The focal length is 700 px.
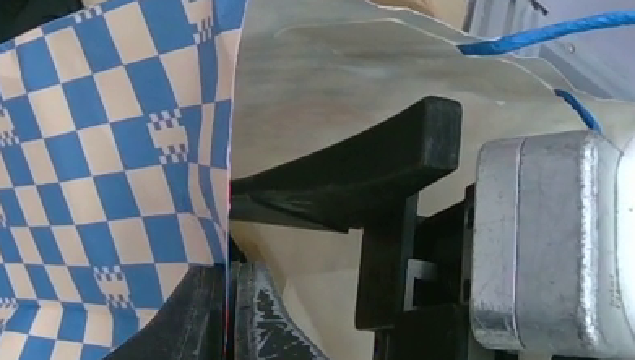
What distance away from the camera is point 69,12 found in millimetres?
432

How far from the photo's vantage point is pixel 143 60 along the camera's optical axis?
0.469ft

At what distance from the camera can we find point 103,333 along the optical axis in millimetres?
184

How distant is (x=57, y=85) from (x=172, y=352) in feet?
0.300

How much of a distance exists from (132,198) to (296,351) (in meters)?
0.079

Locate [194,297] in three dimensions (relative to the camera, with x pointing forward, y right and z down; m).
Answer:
(0.117, -0.021, 0.020)

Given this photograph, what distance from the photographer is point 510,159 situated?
0.454 ft

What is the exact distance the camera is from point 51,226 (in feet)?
0.603

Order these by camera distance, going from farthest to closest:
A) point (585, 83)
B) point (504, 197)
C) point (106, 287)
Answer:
point (585, 83) → point (106, 287) → point (504, 197)

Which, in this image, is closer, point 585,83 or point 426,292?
point 426,292

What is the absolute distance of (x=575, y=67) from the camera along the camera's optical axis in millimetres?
759

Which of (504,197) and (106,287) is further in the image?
(106,287)

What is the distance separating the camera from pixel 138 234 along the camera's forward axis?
0.537ft

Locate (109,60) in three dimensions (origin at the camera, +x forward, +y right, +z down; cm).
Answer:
(14.9, -4.5, -2.6)

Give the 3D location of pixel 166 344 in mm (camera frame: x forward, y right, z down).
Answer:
(96, -21, 23)

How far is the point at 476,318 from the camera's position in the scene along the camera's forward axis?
5.44 inches

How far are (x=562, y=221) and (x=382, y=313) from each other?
0.369 ft

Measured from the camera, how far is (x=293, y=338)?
0.101 metres

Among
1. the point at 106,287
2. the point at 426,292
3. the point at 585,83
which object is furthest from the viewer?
the point at 585,83

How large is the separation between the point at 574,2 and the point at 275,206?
588mm

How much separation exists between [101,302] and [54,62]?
2.59 inches
